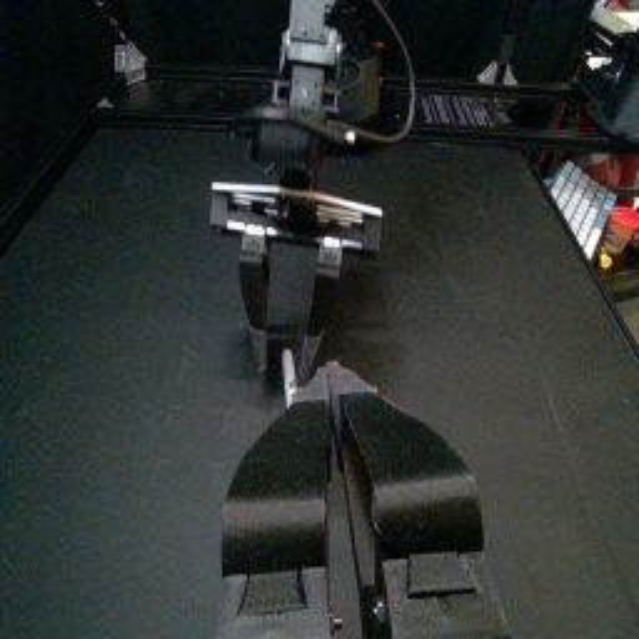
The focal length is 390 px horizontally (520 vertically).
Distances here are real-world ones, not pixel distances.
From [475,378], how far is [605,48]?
0.815 m

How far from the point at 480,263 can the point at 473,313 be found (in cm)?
7.1

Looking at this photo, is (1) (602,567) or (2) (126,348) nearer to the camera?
(1) (602,567)

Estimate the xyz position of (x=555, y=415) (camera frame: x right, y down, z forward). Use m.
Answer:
(0.219, 0.064, 0.359)

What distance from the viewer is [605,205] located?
2.614 ft

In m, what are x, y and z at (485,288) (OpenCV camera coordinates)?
(0.193, -0.031, 0.451)

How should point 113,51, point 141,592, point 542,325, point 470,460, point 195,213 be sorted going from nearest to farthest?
point 141,592 → point 470,460 → point 542,325 → point 195,213 → point 113,51

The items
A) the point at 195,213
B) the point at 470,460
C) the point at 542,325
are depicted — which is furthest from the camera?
the point at 195,213

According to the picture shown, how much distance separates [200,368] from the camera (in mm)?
377

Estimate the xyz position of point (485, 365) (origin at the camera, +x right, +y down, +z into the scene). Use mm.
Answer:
(166, 31, 389)

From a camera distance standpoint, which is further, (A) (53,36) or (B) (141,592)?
(A) (53,36)

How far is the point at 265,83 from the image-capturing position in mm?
757

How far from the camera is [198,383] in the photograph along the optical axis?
36.8 cm

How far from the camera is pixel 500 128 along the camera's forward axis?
64.9cm

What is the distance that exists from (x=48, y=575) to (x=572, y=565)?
382mm

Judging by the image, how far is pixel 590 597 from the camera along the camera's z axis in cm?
27.6

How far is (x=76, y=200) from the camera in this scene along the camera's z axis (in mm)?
523

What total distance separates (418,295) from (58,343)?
379mm

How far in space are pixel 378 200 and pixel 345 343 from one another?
209 millimetres

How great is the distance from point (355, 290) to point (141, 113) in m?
0.459

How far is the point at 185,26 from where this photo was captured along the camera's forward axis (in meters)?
0.788

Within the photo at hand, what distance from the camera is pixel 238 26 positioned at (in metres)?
0.788

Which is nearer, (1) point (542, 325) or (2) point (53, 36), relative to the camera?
(1) point (542, 325)
